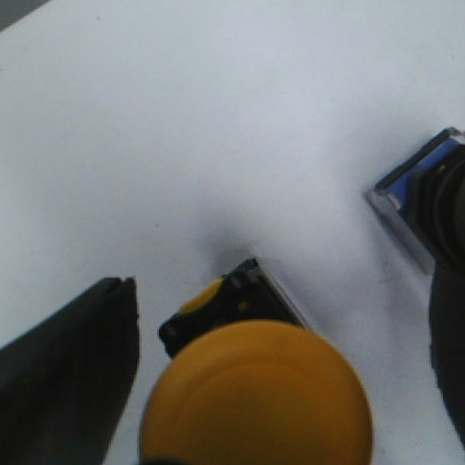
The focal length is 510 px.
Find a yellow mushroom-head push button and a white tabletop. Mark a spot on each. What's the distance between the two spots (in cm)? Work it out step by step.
Yellow mushroom-head push button: pixel (257, 392), depth ≈ 8.1 cm
White tabletop: pixel (209, 97), depth ≈ 15.7 cm
Offset across the image ≈ 6.3 cm
Depth offset = 15.7 − 8.1 = 7.6 cm
Distance = √(offset across the image² + depth offset²) = √(6.3² + 7.6²) = 9.9 cm
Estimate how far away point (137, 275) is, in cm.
15.5
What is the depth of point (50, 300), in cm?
15.2
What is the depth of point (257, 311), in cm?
11.9
